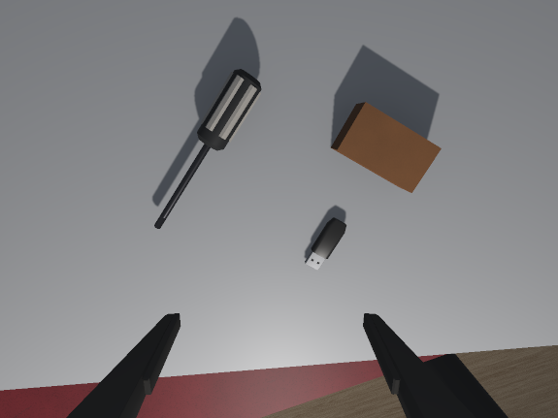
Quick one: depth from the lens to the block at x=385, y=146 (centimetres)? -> That's 21.7 centimetres.
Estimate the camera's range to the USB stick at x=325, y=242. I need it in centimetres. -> 24.8 centimetres or so.
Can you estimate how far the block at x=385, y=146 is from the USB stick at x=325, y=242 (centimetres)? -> Around 8.3 centimetres, point to point.
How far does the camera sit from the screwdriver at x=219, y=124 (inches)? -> About 8.2 inches from the camera.
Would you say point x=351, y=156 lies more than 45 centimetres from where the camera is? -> No
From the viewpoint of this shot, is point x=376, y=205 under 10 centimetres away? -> No
